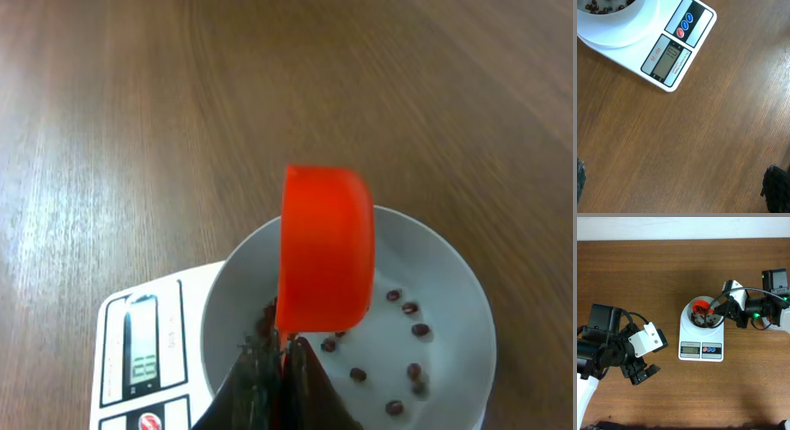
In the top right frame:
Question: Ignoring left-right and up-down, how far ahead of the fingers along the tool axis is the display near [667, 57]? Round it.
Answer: 23 cm.

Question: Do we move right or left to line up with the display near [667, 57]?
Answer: Left.

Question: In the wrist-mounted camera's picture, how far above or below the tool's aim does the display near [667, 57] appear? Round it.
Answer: Up 1 cm.

